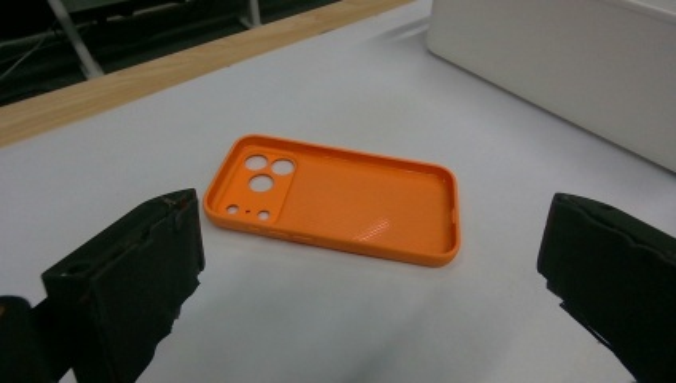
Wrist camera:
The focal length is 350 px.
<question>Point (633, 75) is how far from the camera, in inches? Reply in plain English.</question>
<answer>9.3 inches.</answer>
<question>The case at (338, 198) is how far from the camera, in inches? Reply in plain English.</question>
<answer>8.8 inches.</answer>
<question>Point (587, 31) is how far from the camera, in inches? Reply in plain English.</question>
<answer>9.5 inches.</answer>
